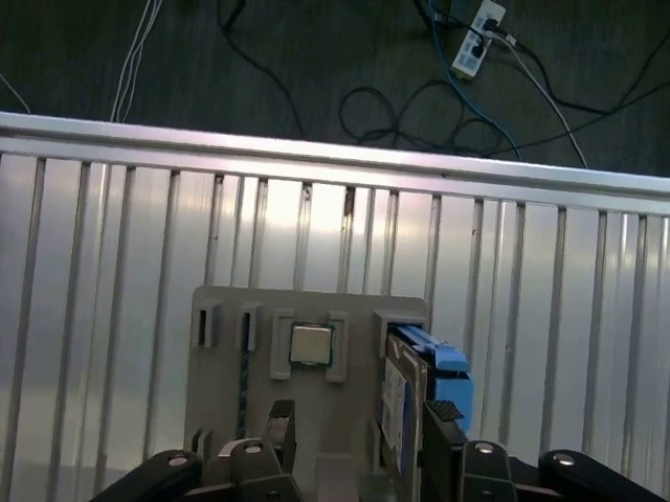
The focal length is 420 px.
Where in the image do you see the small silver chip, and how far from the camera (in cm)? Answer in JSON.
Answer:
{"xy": [310, 342], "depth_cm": 35.3}

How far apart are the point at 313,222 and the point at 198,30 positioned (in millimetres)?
1131

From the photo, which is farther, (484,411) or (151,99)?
(151,99)

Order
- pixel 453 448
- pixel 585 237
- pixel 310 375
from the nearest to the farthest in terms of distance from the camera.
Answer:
pixel 453 448, pixel 310 375, pixel 585 237

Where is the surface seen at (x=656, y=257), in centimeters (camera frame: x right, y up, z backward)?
(30.6, -0.1, -38.8)

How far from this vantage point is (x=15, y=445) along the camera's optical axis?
0.361 meters

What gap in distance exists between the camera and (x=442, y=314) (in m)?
0.378

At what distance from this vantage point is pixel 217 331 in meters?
0.357

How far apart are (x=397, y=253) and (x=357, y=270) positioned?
3.9cm

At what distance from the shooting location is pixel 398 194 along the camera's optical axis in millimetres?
383

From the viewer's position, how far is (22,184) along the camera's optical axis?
0.367m

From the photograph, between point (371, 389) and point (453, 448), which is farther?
point (371, 389)

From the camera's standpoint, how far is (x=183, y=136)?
374mm

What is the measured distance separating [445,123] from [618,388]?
1006 millimetres

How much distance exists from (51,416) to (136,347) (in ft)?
0.313

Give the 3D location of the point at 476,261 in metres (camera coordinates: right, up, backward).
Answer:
(0.134, -0.004, -0.386)

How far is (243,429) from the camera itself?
1.170ft

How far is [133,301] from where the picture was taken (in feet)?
1.209
